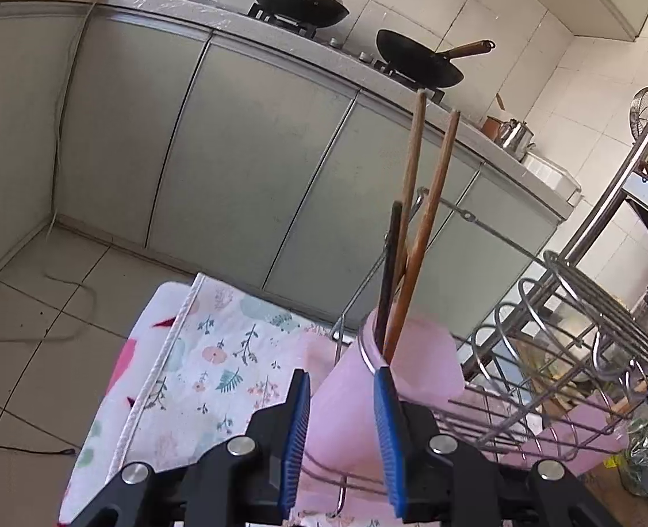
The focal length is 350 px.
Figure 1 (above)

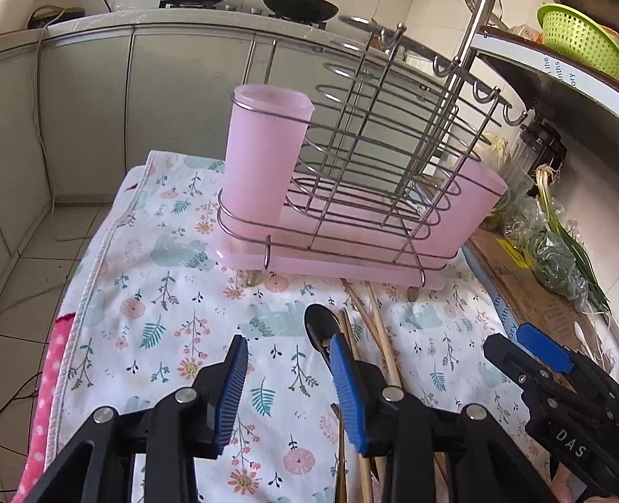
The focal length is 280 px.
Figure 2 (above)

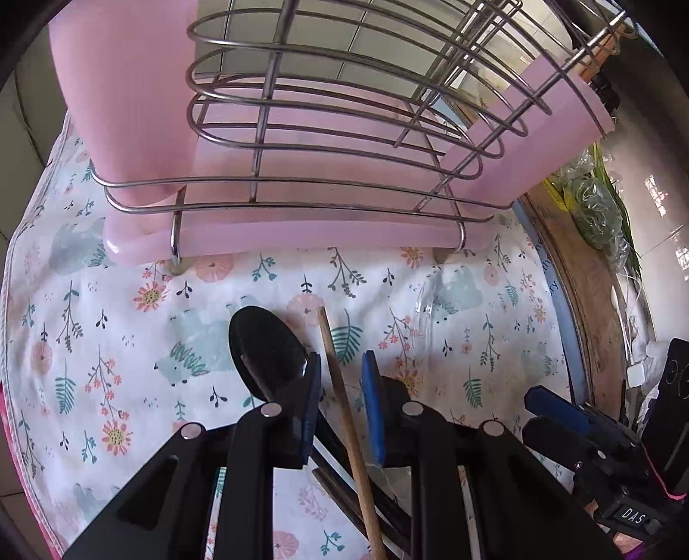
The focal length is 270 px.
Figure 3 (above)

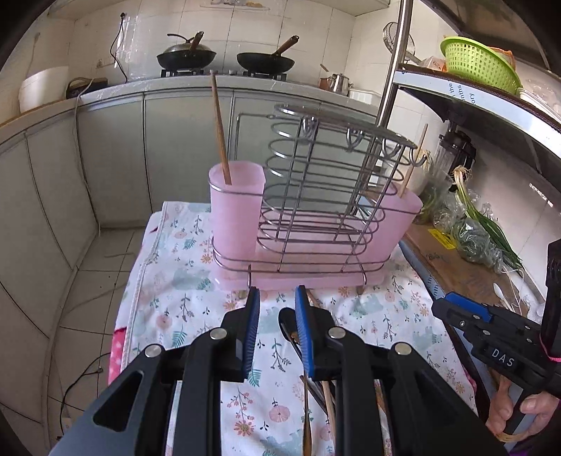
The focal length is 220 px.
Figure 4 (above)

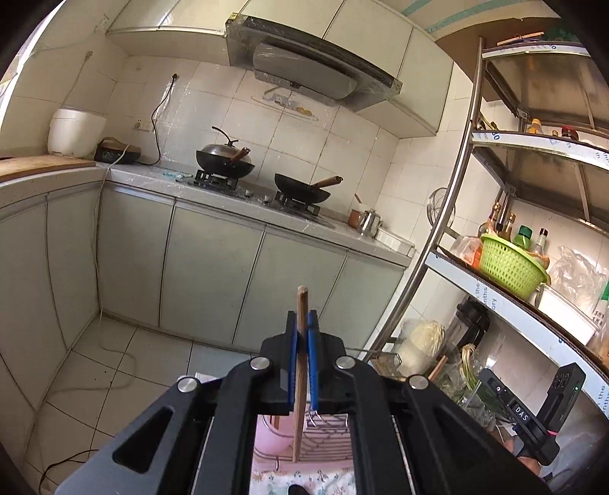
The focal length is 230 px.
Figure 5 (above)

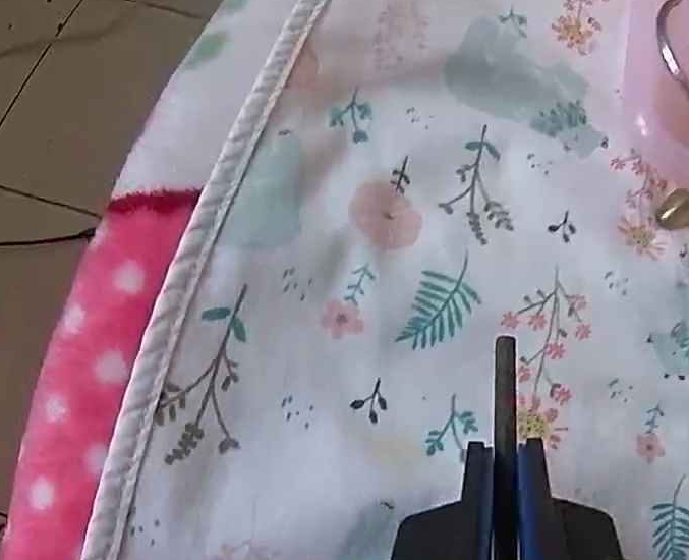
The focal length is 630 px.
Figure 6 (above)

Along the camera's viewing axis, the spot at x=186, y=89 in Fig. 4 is 705mm out.
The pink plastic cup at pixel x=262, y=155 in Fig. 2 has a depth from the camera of 195mm.
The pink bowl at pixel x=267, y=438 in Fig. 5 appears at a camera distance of 259mm.
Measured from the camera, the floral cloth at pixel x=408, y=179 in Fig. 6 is 185mm away.
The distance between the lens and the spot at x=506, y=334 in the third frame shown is 195mm.
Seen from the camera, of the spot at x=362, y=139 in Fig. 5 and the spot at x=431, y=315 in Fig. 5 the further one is the spot at x=362, y=139 in Fig. 5.
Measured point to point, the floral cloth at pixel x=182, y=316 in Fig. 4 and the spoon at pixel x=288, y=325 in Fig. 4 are 138mm apart.
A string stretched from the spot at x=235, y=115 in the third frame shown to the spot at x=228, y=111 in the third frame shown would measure 8mm.
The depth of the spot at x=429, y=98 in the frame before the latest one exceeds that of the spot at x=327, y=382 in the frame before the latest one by 939mm.
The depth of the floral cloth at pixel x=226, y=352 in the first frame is 314mm.
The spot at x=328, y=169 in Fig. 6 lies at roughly 175mm from the camera.
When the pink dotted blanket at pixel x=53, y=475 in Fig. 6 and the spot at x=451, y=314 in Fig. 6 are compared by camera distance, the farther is the spot at x=451, y=314 in Fig. 6.
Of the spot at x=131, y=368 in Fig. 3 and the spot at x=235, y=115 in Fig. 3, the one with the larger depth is the spot at x=235, y=115 in Fig. 3.
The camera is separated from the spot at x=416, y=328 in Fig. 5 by 651mm.
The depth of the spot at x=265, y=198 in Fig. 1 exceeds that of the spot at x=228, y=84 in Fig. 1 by 170mm.
